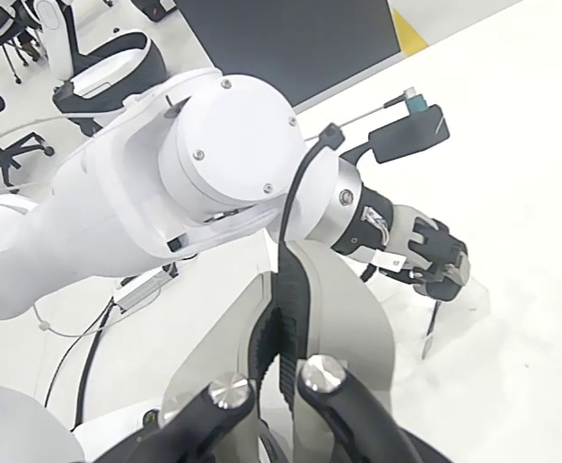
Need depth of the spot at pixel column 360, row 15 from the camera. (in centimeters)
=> 186.3 cm
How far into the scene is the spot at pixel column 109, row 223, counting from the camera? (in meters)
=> 0.281 m
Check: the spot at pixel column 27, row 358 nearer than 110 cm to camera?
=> no
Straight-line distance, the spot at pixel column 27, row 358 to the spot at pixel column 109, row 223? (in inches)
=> 77.6 in
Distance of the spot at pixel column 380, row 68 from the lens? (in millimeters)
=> 2024 mm
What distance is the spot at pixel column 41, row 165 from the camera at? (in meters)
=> 3.043 m
